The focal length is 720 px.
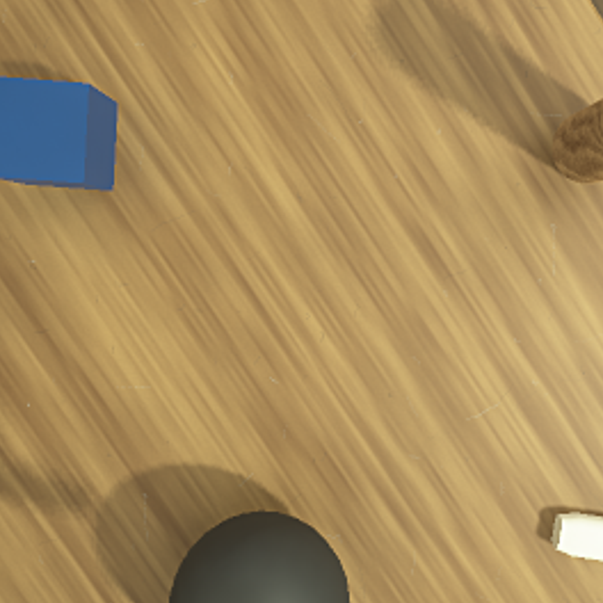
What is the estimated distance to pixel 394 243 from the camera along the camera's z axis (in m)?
0.25

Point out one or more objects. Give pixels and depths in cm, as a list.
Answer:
- cube (51,133): 21.9 cm

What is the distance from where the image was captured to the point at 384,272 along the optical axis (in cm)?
24.8

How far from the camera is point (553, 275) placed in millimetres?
246

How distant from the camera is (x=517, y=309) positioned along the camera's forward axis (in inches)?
9.73

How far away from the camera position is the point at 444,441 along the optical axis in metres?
0.25
